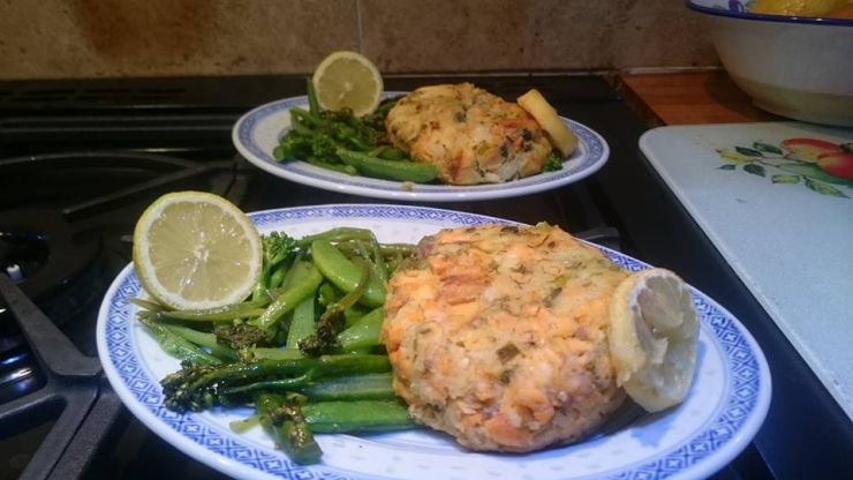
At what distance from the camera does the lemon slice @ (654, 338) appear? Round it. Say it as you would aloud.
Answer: Forty-one centimetres
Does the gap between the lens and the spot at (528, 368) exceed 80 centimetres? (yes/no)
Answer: No
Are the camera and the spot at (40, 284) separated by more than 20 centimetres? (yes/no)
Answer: Yes
